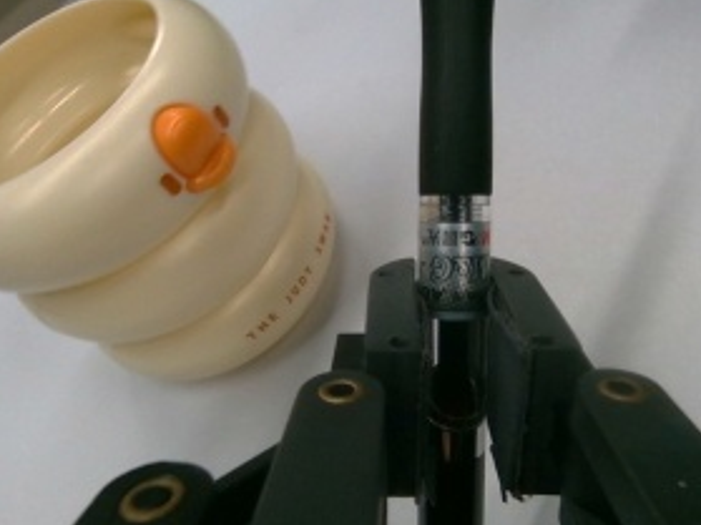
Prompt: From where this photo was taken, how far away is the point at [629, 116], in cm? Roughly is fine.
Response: 20

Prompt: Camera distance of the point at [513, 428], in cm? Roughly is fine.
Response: 8

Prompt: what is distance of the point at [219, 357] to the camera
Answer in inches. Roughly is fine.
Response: 7

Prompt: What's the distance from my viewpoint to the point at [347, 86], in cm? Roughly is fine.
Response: 27

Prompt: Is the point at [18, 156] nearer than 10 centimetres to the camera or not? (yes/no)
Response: no

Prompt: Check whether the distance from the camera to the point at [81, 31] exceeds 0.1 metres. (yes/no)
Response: yes

